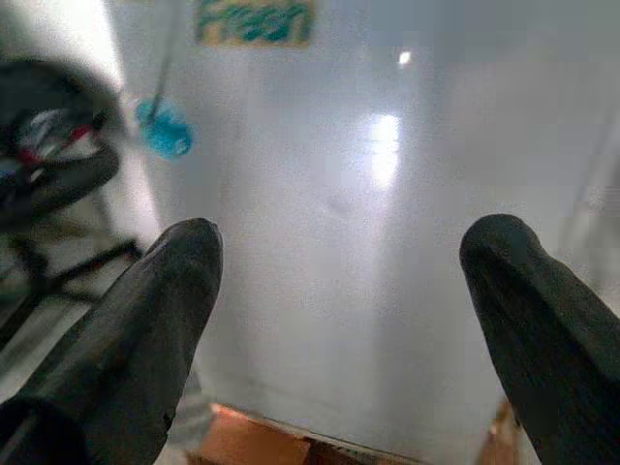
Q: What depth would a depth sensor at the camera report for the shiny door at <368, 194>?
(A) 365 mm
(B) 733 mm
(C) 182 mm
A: A
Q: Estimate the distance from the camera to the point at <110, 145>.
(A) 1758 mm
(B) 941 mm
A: B
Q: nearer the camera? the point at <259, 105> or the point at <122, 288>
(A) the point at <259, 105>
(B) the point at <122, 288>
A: B
